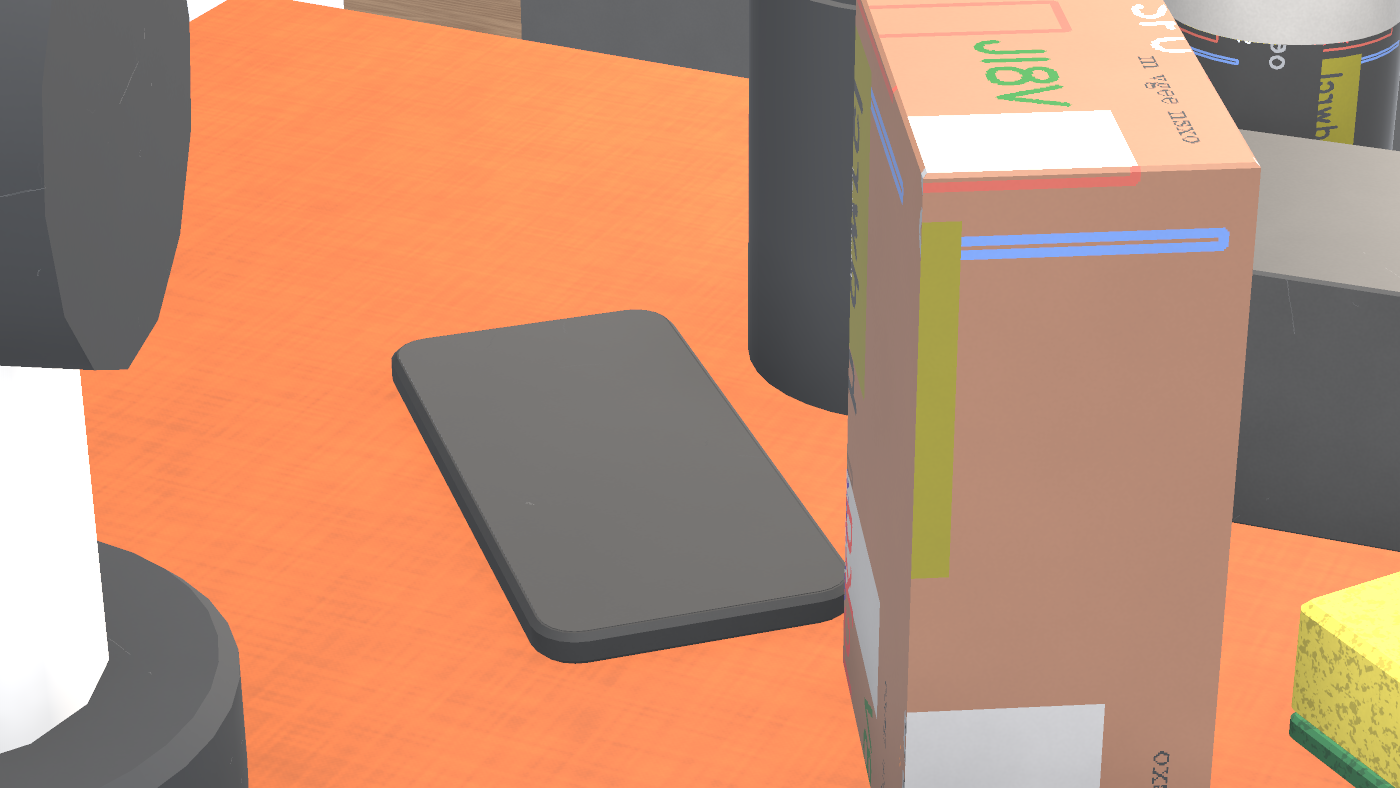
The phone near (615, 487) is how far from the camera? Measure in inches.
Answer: 30.8
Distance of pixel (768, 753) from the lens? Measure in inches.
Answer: 27.3
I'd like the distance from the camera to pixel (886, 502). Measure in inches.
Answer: 25.0
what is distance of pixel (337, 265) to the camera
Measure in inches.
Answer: 36.0
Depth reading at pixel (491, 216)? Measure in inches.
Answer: 37.2
